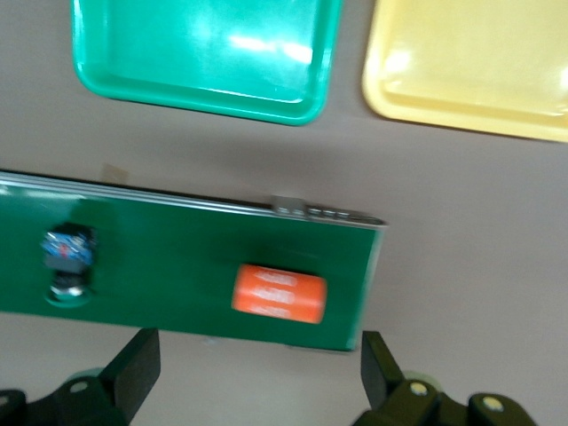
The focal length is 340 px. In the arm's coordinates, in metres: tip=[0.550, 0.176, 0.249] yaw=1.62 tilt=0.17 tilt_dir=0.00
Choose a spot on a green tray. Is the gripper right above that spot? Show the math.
Green tray: at (243, 58)
Spot straight below the gripper: (274, 220)
Gap right in the image ≈ -0.032 m
Gap up in the image ≈ 0.159 m
Image right, in the arm's axes = (cos(yaw), sin(yaw)) = (cos(1.62), sin(1.62)) = (-0.049, 0.999)
Image up, in the arm's axes = (-sin(yaw), cos(yaw)) = (-0.999, -0.049)
Move = gap right · image right + gap up · image up = -0.032 · (-0.049, 0.999) + 0.159 · (-0.999, -0.049) = (-0.157, -0.040) m
Target = tip + move = (0.550, 0.176) + (-0.157, -0.040) = (0.393, 0.136) m
Distance to move = √((-0.157)² + (-0.040)²) = 0.162 m
Lined up (within 0.02 m)? 0.162 ≥ 0.02, so no
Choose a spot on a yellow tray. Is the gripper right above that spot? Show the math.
Yellow tray: at (472, 64)
Spot straight below the gripper: (274, 220)
Gap right in the image ≈ 0.208 m
Gap up in the image ≈ 0.152 m
Image right, in the arm's axes = (cos(yaw), sin(yaw)) = (cos(1.62), sin(1.62)) = (-0.049, 0.999)
Image up, in the arm's axes = (-sin(yaw), cos(yaw)) = (-0.999, -0.049)
Move = gap right · image right + gap up · image up = 0.208 · (-0.049, 0.999) + 0.152 · (-0.999, -0.049) = (-0.162, 0.200) m
Target = tip + move = (0.550, 0.176) + (-0.162, 0.200) = (0.388, 0.376) m
Distance to move = √((-0.162)² + 0.200²) = 0.257 m
Lined up (within 0.02 m)? 0.257 ≥ 0.02, so no
